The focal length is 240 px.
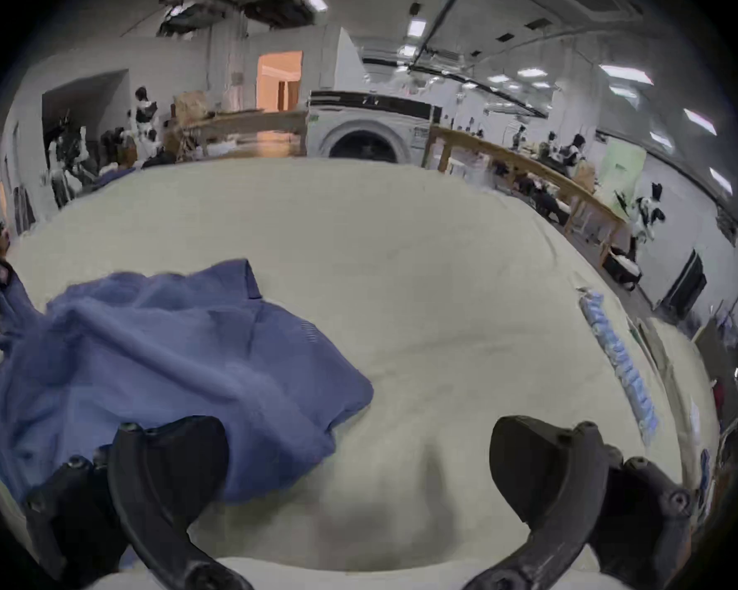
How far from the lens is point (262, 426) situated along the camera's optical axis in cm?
9.9

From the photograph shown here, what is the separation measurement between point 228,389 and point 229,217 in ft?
0.938

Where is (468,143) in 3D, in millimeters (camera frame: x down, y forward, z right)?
(-731, 925, 485)

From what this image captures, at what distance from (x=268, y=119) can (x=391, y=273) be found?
1.304 metres

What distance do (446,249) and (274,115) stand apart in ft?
4.037

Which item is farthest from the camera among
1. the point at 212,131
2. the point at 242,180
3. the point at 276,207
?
the point at 212,131

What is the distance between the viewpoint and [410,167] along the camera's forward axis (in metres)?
0.683

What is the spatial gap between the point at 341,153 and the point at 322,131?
14.9 centimetres

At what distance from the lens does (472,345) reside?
7.61 inches

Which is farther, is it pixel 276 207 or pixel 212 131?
pixel 212 131

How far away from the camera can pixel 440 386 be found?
0.526ft

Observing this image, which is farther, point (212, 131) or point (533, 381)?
point (212, 131)

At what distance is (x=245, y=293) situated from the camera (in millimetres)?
170

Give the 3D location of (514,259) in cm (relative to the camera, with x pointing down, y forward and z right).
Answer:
(-5.9, 33.5, 23.5)

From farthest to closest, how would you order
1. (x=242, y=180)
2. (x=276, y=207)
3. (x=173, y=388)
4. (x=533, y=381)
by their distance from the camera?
(x=242, y=180) > (x=276, y=207) > (x=533, y=381) > (x=173, y=388)

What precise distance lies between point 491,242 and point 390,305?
256 millimetres

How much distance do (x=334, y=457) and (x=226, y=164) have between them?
0.816 metres

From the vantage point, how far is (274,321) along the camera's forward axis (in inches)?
5.88

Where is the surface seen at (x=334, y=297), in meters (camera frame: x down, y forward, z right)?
(0.002, 0.211, -0.031)

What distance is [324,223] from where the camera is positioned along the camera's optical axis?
313 millimetres

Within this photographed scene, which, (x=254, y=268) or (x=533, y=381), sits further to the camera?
(x=254, y=268)

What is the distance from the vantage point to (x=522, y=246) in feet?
1.253

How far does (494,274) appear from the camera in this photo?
286mm
